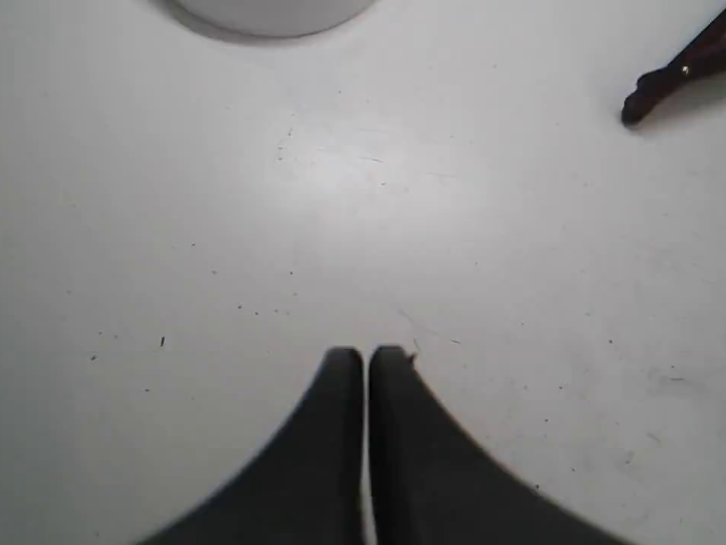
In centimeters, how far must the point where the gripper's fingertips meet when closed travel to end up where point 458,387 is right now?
19.6

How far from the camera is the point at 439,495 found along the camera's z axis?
72mm

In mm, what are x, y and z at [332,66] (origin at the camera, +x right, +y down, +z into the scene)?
(-16, -106, 345)

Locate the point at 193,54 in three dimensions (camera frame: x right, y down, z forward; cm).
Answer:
(-8.5, -10.9, 33.8)

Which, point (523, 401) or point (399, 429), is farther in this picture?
point (523, 401)

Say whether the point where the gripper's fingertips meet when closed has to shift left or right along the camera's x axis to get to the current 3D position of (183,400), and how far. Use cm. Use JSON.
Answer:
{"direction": "left", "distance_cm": 7.8}

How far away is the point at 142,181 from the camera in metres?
0.319

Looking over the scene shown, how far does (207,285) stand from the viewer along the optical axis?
0.310 m

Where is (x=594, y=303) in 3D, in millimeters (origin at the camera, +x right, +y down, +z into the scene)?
(111, 14, 330)

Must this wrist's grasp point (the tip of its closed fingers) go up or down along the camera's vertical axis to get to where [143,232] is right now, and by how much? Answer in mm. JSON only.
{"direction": "up", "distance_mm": 41}

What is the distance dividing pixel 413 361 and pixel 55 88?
0.214 m

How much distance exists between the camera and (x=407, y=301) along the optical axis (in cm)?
32.0

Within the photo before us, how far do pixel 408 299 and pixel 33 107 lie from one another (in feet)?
0.656

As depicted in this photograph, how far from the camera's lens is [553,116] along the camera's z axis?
13.83 inches

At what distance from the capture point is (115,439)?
0.953 feet

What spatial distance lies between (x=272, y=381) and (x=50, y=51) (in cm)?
19.5

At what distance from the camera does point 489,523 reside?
6.5cm

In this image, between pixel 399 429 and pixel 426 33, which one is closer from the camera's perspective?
pixel 399 429

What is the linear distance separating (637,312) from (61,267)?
26.8 cm

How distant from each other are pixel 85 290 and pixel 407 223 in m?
0.150

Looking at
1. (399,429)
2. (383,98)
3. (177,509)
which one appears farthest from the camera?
(383,98)

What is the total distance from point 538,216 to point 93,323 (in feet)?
0.703

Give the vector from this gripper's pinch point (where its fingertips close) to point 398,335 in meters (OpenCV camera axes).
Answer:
(0.015, 0.007, 0.192)

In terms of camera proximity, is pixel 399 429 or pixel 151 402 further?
pixel 151 402

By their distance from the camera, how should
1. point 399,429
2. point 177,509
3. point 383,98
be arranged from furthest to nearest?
point 383,98
point 177,509
point 399,429

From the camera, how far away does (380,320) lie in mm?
316

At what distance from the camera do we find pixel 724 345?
33.2 centimetres
